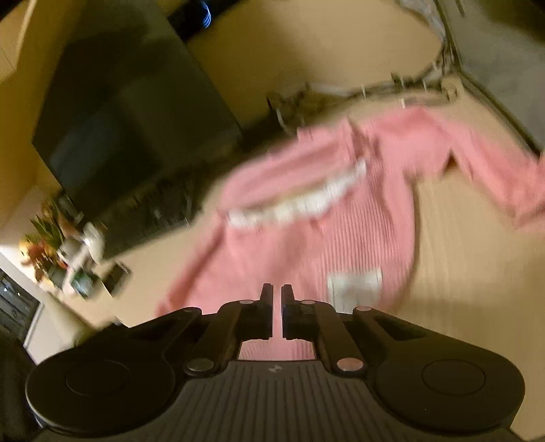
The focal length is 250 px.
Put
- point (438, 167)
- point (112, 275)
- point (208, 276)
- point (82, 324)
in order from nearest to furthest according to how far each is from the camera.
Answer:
point (438, 167)
point (208, 276)
point (82, 324)
point (112, 275)

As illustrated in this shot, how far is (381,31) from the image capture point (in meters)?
0.346

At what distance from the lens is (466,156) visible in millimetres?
192

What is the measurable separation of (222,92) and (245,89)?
2.29 inches

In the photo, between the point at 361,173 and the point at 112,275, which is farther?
the point at 112,275

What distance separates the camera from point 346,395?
0.148ft

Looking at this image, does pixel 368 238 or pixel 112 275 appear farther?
pixel 112 275

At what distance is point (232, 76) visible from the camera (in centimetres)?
49.4

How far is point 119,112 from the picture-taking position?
398 millimetres

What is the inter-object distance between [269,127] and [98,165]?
0.449 m

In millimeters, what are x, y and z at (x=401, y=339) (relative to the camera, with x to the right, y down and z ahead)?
(37, 34, 64)

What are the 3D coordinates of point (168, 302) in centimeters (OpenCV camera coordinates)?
(-16.0, 10.9, 33.3)

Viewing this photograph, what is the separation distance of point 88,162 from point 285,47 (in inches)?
22.46

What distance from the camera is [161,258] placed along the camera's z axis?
465 mm

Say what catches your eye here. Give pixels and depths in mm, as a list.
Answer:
- phone (116, 275): 535 mm
- dark monitor (119, 119): 410 mm
- label (354, 286): 206 mm

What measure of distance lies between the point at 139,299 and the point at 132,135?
12.89 inches

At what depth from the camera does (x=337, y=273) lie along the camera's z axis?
8.94 inches

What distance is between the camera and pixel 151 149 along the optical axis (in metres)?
0.450
